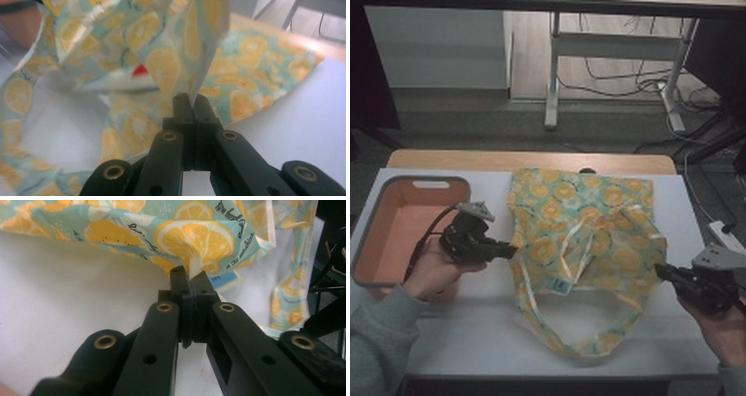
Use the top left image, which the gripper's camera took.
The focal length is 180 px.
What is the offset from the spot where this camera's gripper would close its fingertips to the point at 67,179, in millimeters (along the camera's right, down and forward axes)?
(-125, 84, 81)

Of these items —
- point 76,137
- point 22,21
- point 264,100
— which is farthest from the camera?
point 22,21

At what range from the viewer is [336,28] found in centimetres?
163.4

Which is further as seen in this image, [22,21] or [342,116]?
[22,21]

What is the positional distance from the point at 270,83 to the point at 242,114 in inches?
3.44

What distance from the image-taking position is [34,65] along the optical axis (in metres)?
0.262

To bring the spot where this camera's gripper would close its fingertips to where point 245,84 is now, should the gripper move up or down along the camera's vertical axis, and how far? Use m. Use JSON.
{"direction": "up", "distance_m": 0.028}

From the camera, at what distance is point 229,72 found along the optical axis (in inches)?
12.04

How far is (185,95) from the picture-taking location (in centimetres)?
11.9

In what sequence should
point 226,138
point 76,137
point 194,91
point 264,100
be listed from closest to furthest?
point 226,138 → point 194,91 → point 76,137 → point 264,100

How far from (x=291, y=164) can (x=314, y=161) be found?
222 millimetres

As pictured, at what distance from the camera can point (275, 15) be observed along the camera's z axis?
72.31 inches

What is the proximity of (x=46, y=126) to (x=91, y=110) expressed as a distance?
6.1 centimetres

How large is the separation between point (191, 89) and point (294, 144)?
0.203 meters

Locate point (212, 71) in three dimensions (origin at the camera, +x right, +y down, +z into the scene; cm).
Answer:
(6.9, -4.5, 30.6)

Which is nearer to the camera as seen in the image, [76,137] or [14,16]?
[76,137]

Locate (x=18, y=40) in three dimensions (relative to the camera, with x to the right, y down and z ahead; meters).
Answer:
(-0.295, -0.109, 0.336)

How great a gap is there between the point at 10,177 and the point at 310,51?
502 mm

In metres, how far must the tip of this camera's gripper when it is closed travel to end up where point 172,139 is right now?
0.044

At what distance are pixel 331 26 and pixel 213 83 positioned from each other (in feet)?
6.818

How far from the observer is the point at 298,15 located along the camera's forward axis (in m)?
1.770

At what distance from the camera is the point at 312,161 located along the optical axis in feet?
0.724

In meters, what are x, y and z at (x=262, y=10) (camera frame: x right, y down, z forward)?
(0.899, -0.879, 1.767)

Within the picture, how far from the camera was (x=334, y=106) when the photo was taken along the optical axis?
0.907 feet

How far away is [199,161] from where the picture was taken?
80 mm

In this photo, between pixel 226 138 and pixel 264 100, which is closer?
pixel 226 138

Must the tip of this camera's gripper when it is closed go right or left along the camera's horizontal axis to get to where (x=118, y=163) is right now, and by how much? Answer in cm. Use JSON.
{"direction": "left", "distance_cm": 2.7}
